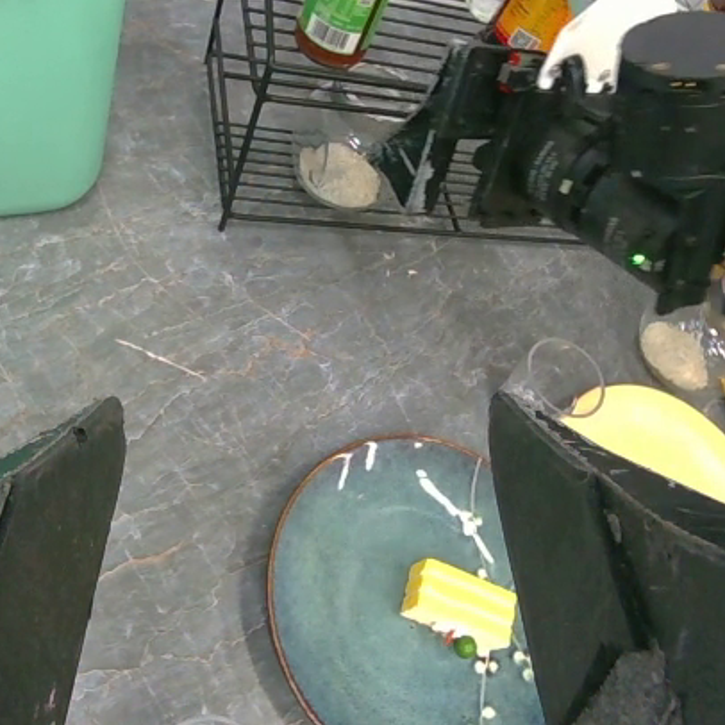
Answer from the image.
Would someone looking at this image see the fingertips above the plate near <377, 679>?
Yes.

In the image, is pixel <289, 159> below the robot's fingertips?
No.

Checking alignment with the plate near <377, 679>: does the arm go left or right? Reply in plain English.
Right, judging by the image.

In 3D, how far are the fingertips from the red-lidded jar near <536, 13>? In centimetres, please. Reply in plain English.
Roughly 41.0 centimetres.

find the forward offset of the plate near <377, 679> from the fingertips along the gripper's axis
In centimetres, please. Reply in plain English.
Around 2.7 centimetres forward.

